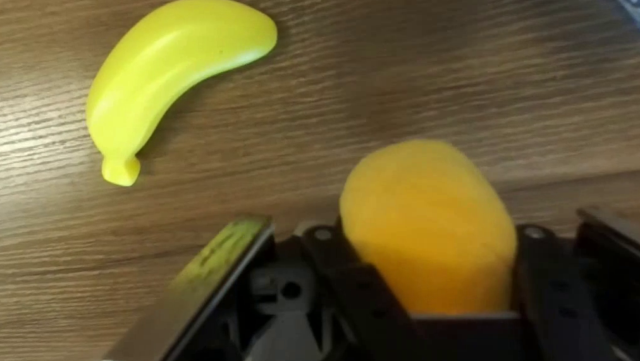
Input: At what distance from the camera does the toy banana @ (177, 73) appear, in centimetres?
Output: About 17.1 centimetres.
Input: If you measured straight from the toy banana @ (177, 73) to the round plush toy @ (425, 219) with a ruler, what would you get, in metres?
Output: About 0.106 metres.
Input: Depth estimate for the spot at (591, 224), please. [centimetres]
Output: About 13.0 centimetres.
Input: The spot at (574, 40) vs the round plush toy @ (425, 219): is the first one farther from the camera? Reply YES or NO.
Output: YES.
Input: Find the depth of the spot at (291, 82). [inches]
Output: About 7.7 inches.
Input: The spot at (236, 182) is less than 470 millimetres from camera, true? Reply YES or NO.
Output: YES.
